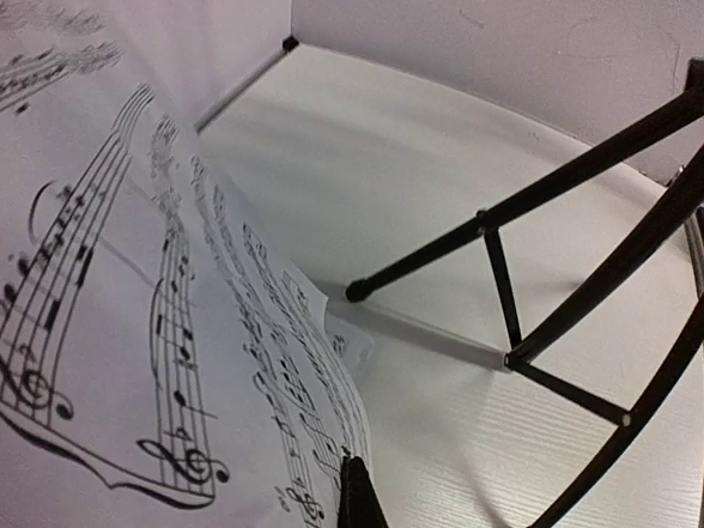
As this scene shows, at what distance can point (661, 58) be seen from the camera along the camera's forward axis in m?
0.446

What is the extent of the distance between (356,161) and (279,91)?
169 millimetres

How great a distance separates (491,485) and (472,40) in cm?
60.5

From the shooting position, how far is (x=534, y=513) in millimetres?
269

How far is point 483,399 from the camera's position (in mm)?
321

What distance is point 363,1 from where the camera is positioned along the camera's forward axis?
1.880 ft

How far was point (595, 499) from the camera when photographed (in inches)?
10.85

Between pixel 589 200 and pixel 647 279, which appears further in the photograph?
pixel 589 200

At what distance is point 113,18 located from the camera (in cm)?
29.4

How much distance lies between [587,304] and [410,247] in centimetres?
19.3

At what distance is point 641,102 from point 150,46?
70.5 cm

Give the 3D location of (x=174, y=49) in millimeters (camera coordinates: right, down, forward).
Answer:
(-208, -253, 405)

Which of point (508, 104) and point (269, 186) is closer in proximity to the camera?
point (269, 186)

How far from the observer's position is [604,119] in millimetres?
566

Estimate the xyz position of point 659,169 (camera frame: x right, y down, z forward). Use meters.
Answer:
(0.552, -0.170, 0.578)

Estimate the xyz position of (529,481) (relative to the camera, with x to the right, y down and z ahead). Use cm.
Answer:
(14.8, 17.9, 28.4)

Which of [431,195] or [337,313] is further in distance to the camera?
[431,195]

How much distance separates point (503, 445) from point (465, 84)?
0.562 m

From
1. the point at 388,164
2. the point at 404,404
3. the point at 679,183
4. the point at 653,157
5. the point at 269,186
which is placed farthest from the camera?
the point at 653,157

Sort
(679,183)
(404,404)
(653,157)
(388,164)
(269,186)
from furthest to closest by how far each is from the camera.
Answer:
(653,157)
(388,164)
(269,186)
(404,404)
(679,183)

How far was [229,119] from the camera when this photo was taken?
0.475 metres

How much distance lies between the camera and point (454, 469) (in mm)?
286

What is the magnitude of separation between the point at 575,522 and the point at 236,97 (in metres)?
0.612
